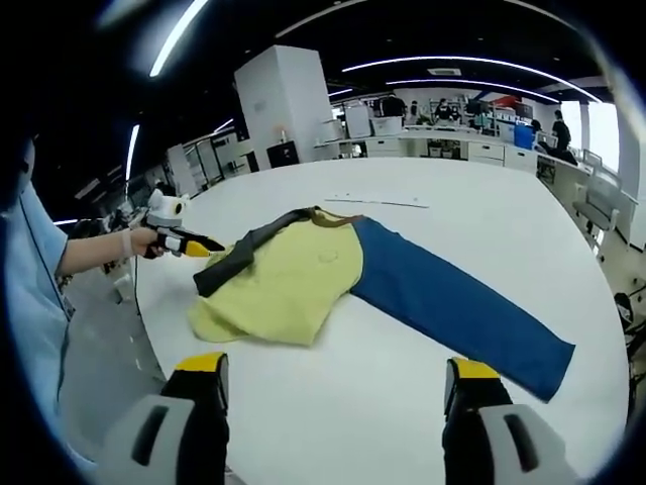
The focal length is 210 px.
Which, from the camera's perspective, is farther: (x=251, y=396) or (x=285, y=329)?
(x=285, y=329)

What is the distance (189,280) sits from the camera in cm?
40.7

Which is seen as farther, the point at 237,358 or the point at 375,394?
the point at 237,358

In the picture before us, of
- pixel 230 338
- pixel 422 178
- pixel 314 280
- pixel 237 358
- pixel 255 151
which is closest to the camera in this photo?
pixel 237 358

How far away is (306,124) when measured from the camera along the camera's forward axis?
2595 mm

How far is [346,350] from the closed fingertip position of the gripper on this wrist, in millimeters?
97

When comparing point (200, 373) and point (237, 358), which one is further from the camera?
point (237, 358)

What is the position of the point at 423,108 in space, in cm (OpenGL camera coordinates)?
(253.2, 427.2, -454.3)

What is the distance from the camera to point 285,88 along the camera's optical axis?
2.130 meters

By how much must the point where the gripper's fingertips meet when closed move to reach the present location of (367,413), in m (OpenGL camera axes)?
(0.019, -0.083, -0.025)

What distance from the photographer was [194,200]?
1.413m

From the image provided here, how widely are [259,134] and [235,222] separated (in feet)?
9.498

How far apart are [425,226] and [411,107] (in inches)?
253.24

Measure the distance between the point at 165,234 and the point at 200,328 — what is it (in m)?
0.200

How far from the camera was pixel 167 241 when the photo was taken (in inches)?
11.92

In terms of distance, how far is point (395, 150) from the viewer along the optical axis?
2.084 meters

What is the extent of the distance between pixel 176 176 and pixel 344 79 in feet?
17.359

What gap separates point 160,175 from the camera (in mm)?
4098

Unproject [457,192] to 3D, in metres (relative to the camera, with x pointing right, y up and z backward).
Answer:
(0.334, 0.180, -0.487)

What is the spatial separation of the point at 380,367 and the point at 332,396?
0.055 m

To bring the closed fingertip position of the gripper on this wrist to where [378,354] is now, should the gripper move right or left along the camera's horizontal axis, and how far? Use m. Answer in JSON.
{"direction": "right", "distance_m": 0.034}

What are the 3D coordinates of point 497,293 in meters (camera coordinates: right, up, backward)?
(0.213, -0.045, -0.216)

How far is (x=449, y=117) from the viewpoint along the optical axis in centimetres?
404.0

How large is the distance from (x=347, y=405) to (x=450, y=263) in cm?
24.1

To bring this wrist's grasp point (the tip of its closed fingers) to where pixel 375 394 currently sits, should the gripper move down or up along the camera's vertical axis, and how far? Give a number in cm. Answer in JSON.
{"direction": "down", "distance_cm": 7.0}

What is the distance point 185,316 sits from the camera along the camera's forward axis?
1.013 ft

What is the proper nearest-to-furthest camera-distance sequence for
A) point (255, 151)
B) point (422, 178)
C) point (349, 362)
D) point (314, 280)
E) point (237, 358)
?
1. point (349, 362)
2. point (237, 358)
3. point (314, 280)
4. point (422, 178)
5. point (255, 151)
